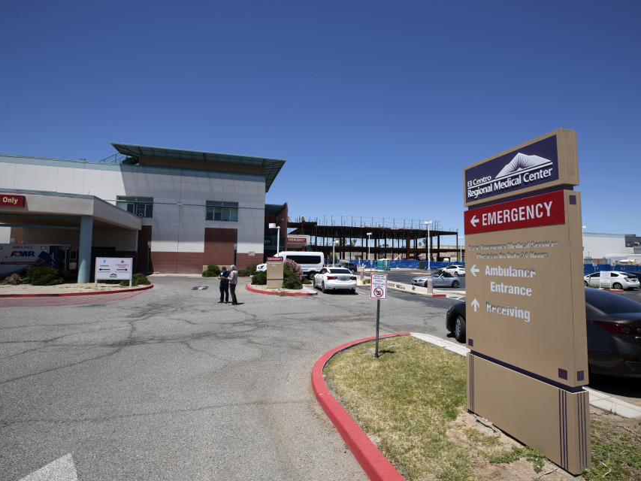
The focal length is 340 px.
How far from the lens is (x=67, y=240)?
3480 cm

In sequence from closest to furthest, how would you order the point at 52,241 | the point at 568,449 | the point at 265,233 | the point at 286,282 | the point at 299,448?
the point at 568,449
the point at 299,448
the point at 286,282
the point at 52,241
the point at 265,233

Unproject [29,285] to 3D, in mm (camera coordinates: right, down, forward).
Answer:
(-15724, 2475, 18913)

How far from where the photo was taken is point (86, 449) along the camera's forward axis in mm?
3524

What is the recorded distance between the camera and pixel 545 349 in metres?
3.14

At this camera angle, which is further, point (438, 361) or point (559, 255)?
point (438, 361)

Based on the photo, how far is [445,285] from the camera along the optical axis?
87.8ft

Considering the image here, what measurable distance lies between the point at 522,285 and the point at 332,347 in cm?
505

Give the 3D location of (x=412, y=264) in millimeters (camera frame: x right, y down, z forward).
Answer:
(18366, 4759, 66175)

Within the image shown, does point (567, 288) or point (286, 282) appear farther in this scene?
point (286, 282)

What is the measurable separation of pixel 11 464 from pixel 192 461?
1.62 metres

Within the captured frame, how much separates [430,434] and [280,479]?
1.64 m

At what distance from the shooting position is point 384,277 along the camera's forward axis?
6.90m

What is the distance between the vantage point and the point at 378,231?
77.5 meters

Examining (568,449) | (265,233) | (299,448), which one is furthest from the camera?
(265,233)

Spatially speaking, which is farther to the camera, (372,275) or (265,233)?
(265,233)

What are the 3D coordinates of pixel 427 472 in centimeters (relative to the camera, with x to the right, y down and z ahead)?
(94, 204, 292)

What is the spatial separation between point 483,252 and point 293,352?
480 cm

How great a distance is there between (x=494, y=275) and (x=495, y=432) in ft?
5.68

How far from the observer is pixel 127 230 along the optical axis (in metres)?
36.0

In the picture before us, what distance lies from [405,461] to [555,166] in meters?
3.14

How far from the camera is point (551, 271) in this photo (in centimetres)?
311

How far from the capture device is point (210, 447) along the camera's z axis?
11.7 feet
